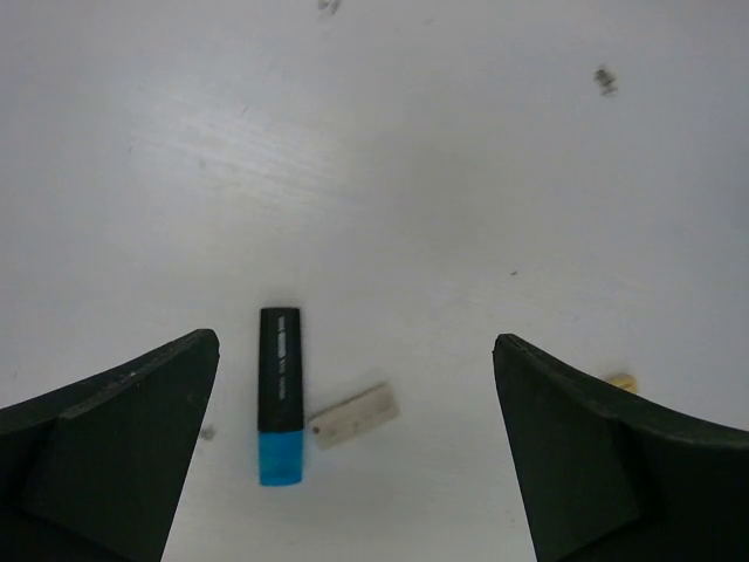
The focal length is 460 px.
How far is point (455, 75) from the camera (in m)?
0.30
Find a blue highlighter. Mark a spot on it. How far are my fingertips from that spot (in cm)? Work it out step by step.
Where the fingertips would meet: at (353, 340), depth ≈ 14.9 cm
Blue highlighter: at (279, 357), depth ≈ 26.6 cm
Forward = object depth − fingertip depth = 26.6 − 14.9 = 11.7 cm
Right of the fingertips ≈ -4.7 cm
Down from the fingertips ≈ 2.3 cm
Straight-line distance = √(forward² + right² + down²) = √(11.7² + (-4.7)² + 2.3²) = 12.8 cm
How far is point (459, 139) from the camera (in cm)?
29.9
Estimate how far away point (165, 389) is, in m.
0.11
